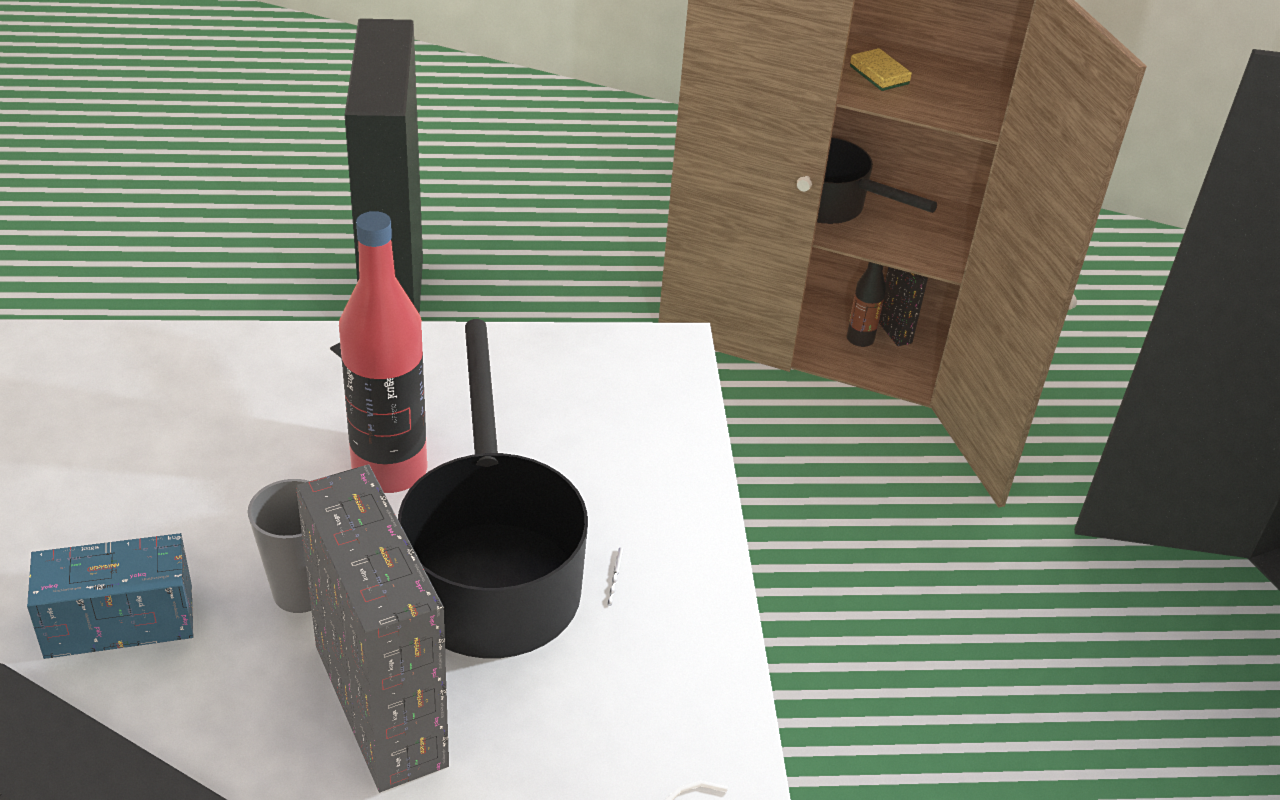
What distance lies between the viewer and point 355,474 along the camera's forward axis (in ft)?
3.982

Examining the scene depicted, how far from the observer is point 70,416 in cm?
153.9

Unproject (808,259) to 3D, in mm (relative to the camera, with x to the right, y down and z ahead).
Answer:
(325, -271, 2885)

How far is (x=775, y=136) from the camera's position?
2742 mm

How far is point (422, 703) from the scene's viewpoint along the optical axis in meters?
1.180

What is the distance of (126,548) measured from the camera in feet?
4.317

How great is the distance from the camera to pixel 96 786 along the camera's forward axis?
1.204 m

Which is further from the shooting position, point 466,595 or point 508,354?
point 508,354

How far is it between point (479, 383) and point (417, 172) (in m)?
1.686

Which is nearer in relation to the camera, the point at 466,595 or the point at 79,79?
the point at 466,595

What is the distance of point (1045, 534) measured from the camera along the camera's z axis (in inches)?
109.23

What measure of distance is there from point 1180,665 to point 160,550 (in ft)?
6.108

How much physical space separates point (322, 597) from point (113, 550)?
220mm

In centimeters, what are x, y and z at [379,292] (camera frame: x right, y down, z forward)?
(-23.5, -9.7, 134.7)

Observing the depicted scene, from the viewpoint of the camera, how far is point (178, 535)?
52.40 inches

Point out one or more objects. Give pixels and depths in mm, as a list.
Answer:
- pot [497,535]: 1448 mm
- bottle [383,365]: 1376 mm

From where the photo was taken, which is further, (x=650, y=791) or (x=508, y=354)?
(x=508, y=354)

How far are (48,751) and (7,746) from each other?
0.112ft
